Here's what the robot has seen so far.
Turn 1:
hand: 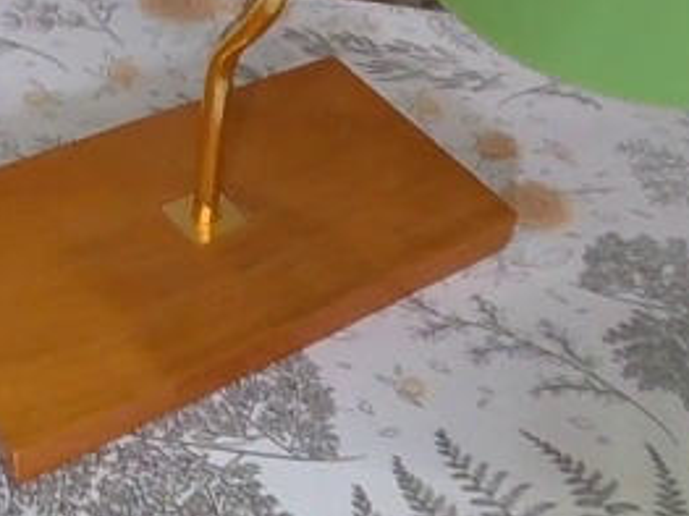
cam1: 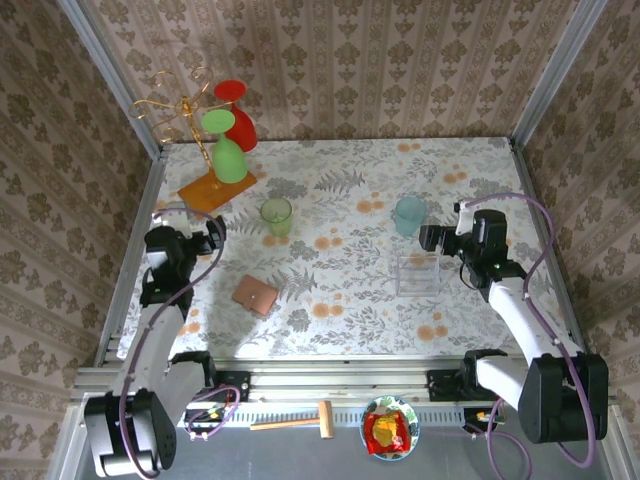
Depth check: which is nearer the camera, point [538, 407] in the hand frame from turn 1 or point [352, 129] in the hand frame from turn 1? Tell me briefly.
It's point [538, 407] in the hand frame from turn 1.

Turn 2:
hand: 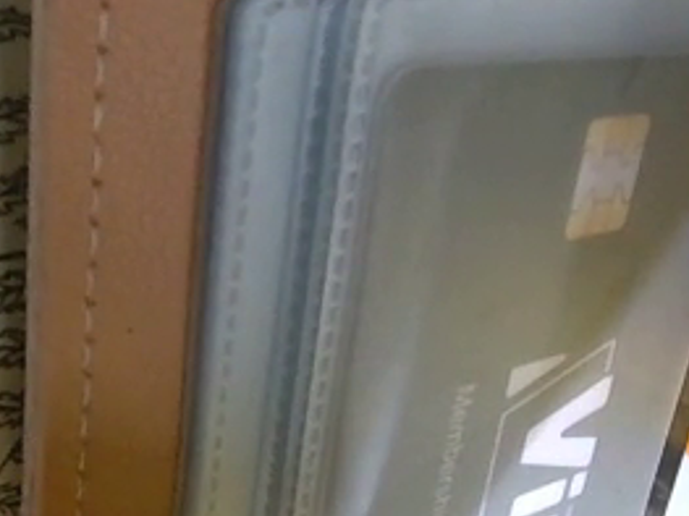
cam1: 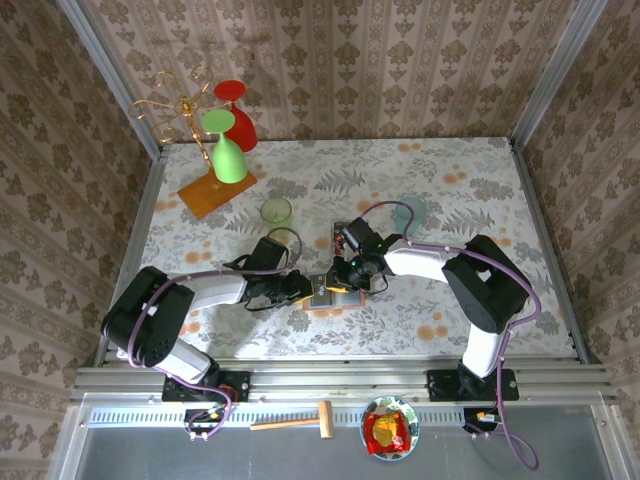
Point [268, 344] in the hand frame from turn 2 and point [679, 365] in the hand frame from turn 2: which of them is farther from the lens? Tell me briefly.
It's point [679, 365] in the hand frame from turn 2.

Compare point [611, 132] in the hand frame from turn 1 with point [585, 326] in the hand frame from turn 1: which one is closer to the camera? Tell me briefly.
Point [585, 326] in the hand frame from turn 1, it seems.

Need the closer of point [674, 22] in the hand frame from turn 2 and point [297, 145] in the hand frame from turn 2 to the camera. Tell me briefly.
Point [297, 145] in the hand frame from turn 2 is in front.

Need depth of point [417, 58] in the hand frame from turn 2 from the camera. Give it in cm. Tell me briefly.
Around 7.8 centimeters.

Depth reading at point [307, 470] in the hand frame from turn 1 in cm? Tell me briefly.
32.7 centimeters, roughly.

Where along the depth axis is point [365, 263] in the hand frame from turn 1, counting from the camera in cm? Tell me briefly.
37.2 centimeters.

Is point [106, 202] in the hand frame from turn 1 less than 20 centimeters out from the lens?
No.

